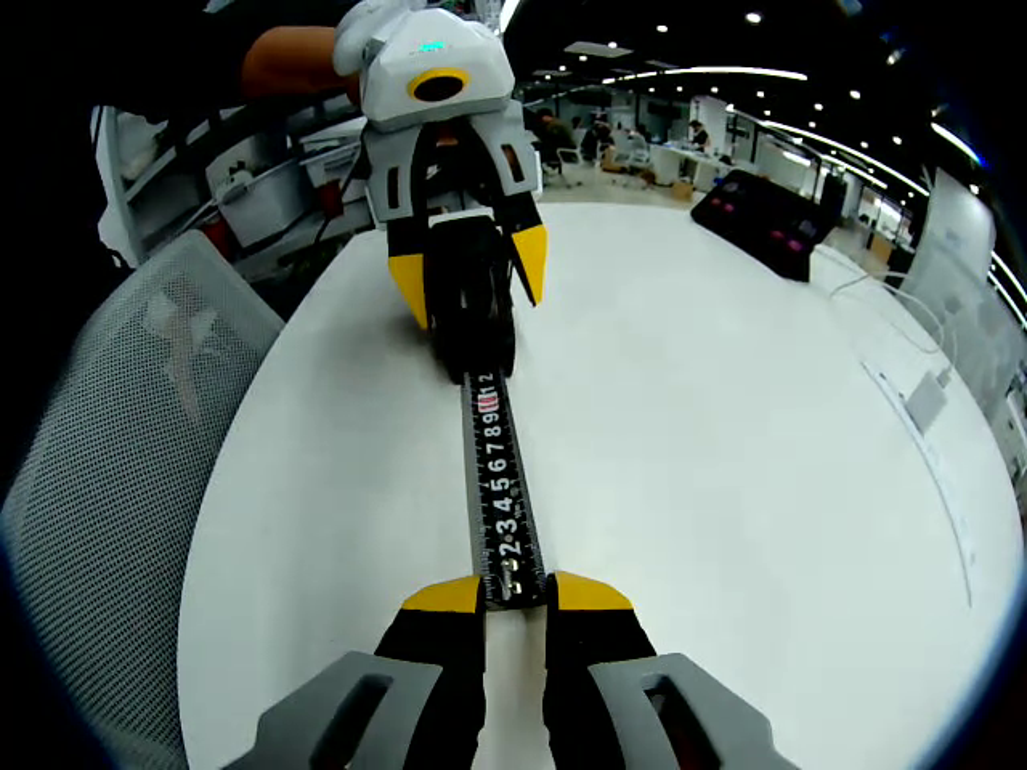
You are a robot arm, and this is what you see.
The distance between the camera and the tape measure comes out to 13 centimetres.
